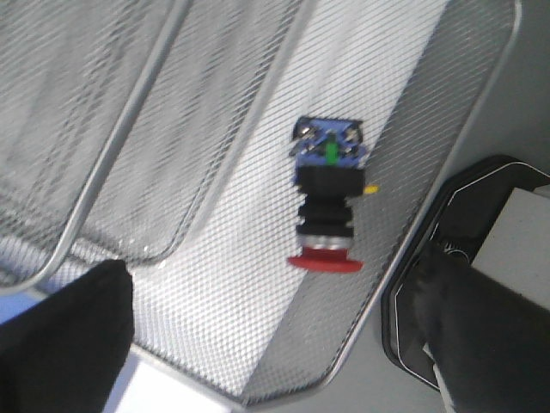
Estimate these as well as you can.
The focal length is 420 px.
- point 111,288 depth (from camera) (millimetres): 86
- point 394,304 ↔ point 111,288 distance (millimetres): 995
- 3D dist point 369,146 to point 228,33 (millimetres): 137
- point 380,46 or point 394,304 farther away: point 394,304
